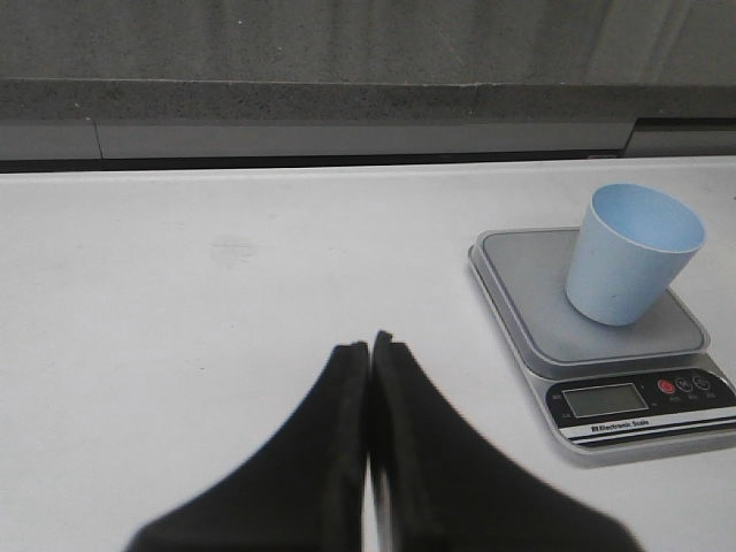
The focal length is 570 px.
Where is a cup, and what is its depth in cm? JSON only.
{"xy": [616, 270], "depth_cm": 37.4}
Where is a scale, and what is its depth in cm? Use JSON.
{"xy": [627, 390], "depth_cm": 39.1}
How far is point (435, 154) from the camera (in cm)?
62.2
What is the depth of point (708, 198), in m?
0.625
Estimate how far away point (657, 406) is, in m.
0.384
